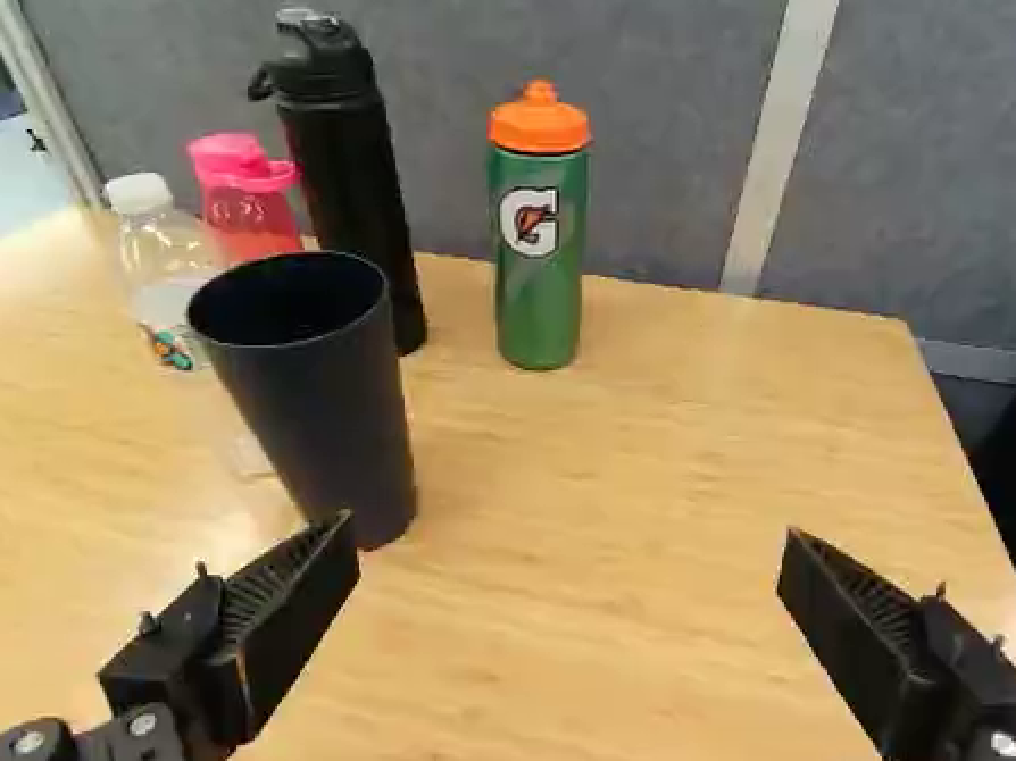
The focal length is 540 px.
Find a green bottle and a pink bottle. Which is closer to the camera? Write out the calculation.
Green bottle: pixel (537, 132), depth ≈ 36.1 cm
Pink bottle: pixel (244, 182), depth ≈ 40.3 cm
Depths: 36.1 < 40.3
Closer: green bottle
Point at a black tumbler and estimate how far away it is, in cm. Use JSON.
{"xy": [314, 421], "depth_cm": 26.1}
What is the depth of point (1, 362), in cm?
47.9
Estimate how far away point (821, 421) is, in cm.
45.0
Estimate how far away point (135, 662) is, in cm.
10.5
